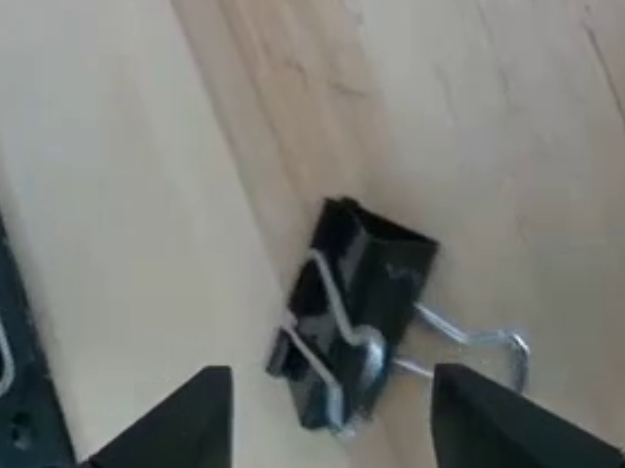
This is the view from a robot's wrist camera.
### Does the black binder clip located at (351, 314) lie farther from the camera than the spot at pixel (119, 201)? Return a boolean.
false

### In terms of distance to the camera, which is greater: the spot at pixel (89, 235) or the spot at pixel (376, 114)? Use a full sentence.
When the spot at pixel (89, 235) and the spot at pixel (376, 114) are compared by camera distance, the farther is the spot at pixel (89, 235).

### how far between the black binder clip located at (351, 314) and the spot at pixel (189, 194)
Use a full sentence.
A straight line from the black binder clip located at (351, 314) to the spot at pixel (189, 194) would be 4.5 cm long.

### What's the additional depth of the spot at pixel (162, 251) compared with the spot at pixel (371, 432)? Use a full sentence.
From the viewpoint, the spot at pixel (162, 251) is farther than the spot at pixel (371, 432) by approximately 2.0 cm.

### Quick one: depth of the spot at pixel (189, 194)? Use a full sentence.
The estimated depth of the spot at pixel (189, 194) from the camera is 14.1 cm.

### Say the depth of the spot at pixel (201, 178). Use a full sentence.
The range from the camera to the spot at pixel (201, 178) is 13.9 cm.

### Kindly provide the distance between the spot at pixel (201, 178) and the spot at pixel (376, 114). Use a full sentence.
Between the spot at pixel (201, 178) and the spot at pixel (376, 114), the distance is 3.7 cm.

